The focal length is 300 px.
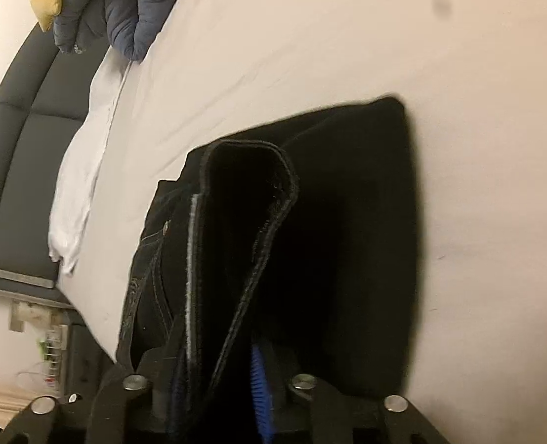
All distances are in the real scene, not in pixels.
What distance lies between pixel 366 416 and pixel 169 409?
0.176 feet

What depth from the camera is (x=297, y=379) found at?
0.078 m

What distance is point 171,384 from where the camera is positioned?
7.0 centimetres

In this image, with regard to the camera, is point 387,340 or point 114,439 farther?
point 387,340

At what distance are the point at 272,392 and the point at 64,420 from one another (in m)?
0.057

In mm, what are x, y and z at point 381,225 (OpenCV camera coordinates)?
(54, 1, 147)

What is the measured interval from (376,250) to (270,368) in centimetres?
8.5

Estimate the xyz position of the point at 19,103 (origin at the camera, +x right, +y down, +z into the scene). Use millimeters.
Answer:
(-1361, -731, 1180)

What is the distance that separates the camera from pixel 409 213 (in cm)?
14.2

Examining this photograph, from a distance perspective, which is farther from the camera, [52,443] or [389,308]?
[389,308]

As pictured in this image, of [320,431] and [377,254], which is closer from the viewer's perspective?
[320,431]

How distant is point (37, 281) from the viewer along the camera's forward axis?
126.9 centimetres

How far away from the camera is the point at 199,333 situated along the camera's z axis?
0.295 ft

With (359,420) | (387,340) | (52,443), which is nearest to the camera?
(52,443)

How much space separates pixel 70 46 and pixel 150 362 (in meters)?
1.327

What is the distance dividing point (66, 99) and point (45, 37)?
51.2 centimetres

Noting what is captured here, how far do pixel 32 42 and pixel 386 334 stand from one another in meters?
2.145

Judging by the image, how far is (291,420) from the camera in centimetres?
6.4

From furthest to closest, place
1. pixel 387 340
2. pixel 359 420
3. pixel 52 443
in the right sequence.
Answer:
pixel 387 340
pixel 359 420
pixel 52 443

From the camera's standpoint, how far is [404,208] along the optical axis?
14.4 cm

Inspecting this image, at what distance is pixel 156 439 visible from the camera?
0.054 metres

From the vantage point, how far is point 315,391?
0.073 m

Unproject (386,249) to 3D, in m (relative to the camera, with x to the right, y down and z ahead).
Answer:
(0.055, 0.012, 0.142)
